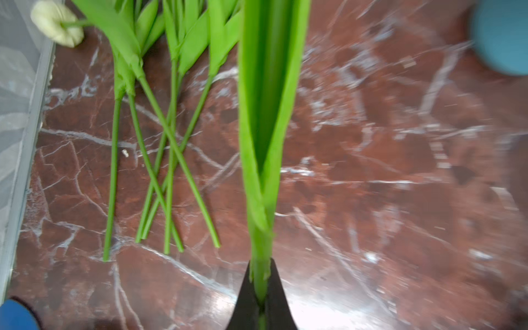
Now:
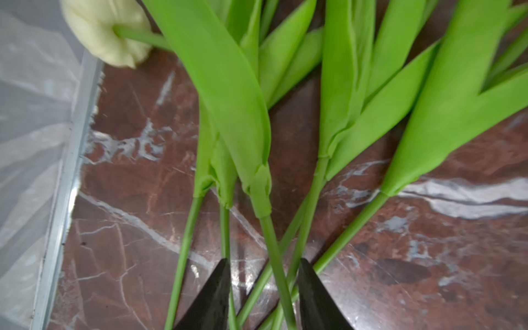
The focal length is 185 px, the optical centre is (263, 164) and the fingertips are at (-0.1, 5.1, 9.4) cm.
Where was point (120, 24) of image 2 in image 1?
[64, 22]
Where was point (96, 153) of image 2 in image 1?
[53, 101]
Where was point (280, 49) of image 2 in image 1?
[143, 20]
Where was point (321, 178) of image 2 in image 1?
[174, 70]
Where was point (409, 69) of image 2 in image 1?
[201, 18]
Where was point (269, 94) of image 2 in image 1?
[141, 41]
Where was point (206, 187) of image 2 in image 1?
[121, 93]
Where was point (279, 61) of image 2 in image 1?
[144, 25]
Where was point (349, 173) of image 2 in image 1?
[196, 74]
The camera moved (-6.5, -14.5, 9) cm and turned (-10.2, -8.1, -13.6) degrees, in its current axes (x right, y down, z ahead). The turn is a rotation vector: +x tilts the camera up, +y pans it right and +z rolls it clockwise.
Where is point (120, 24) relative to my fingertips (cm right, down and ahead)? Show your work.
In image 1: (64, 22)
Lens distortion: small, but non-square pixels can throw off triangulation
Depth by eye ≈ 8.9 cm
Right of the camera ≈ -6.9 cm
Down from the camera ≈ -6.3 cm
From the fingertips = (right, down, depth) - fingertips = (-6.9, -6.3, 8.9) - (-0.1, 5.1, 9.4) = (-6.8, -11.4, -0.5) cm
Between the fingers? no
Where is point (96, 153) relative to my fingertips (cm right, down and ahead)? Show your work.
In image 1: (53, 101)
Lens distortion: small
Without the rotation = (53, 101) rotated by (10.2, 8.1, 13.6) degrees = (111, 29)
Shift in y = 29 - 153 = -124 px
Pixels from centre = 29 - 164 = -135 px
Depth = (focal length · move down - pixels from centre · move ahead) / shift = (185 · (-14.5) - (-135) · 9) / (-124) = (-2682.5 - (-1215)) / (-124) = -1467.5 / (-124) = 11.8 cm
Right of the camera = (x - centre x) · depth / focal length = (96 - 263) · 11.8 / 185 = -10.7 cm
Down from the camera = (y - centre y) · depth / focal length = (153 - 164) · 11.8 / 185 = -0.7 cm
From the fingertips = (right, down, depth) - fingertips = (-10.7, -0.7, 11.8) - (-0.1, 5.1, 9.4) = (-10.6, -5.8, 2.4) cm
Between the fingers? no
